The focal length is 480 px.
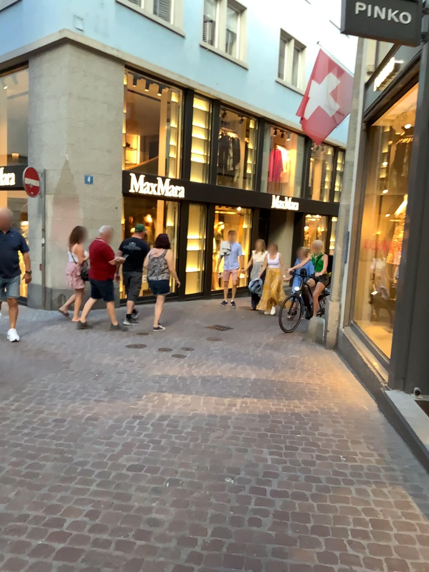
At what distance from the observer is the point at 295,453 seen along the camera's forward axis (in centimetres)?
317

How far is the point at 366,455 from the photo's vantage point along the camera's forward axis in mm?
3176

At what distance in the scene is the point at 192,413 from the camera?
12.7 feet

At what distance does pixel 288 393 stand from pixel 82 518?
8.54 ft

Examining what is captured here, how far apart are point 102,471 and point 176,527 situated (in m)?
0.70

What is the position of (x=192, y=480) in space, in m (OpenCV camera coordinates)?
(-0.12, 1.15, 2.73)

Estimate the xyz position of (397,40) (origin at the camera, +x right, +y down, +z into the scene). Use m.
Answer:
(1.45, -1.89, 3.77)

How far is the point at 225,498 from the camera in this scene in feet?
8.37

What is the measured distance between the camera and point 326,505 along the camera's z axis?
2.52m

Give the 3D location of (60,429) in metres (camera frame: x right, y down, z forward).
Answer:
(-1.09, 1.06, 3.40)

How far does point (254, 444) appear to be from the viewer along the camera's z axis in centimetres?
329

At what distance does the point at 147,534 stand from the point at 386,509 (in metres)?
1.25

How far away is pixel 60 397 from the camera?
4.06 meters

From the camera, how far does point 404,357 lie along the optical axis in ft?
13.2

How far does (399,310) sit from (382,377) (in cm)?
80

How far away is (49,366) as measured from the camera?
4957mm
